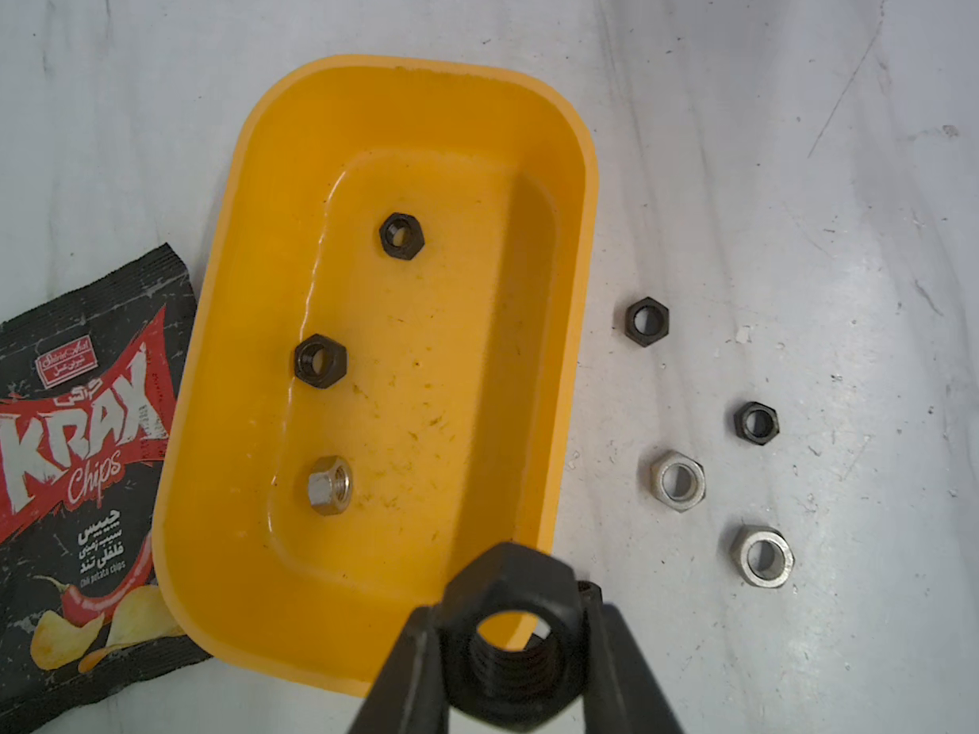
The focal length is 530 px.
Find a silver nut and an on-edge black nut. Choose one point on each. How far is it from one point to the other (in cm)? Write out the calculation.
Silver nut: at (674, 472), depth ≈ 26.0 cm
On-edge black nut: at (647, 319), depth ≈ 26.9 cm
Offset across the image ≈ 7.0 cm
Depth offset = 26.9 − 26.0 = 0.9 cm
Total distance = √(offset across the image² + depth offset²) = √(7.0² + 0.9²) = 7.1 cm
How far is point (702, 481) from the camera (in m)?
0.249
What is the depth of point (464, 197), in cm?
28.2
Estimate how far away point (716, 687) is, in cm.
24.8
